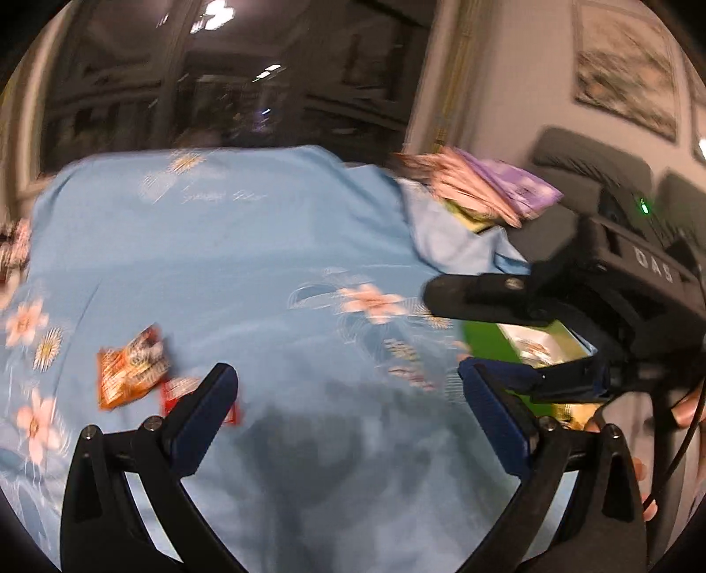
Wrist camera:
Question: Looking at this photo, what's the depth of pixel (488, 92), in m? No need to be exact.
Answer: 1.08

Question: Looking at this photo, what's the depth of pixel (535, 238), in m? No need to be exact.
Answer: 0.68

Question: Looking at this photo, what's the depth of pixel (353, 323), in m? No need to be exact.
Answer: 0.38

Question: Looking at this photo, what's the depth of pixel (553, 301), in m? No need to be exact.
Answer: 0.07

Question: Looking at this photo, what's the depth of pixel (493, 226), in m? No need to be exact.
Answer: 0.70

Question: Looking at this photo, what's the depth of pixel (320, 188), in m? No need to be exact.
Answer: 0.57

